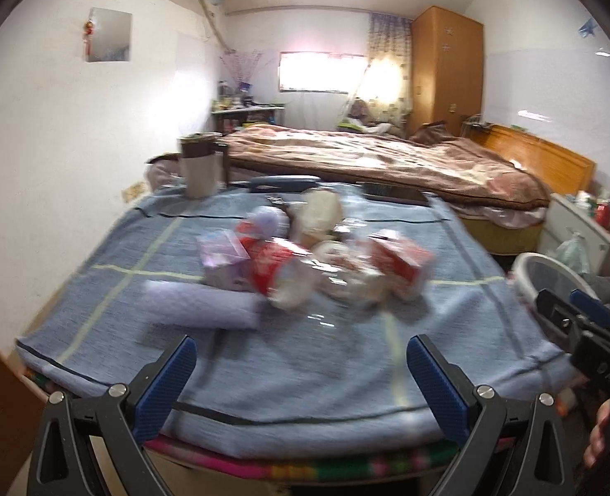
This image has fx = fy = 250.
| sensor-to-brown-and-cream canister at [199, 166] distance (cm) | 45 |
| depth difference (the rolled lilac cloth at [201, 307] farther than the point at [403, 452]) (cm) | 8 |
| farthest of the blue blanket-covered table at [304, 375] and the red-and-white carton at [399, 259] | red-and-white carton |
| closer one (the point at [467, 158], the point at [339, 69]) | point at [467, 158] |
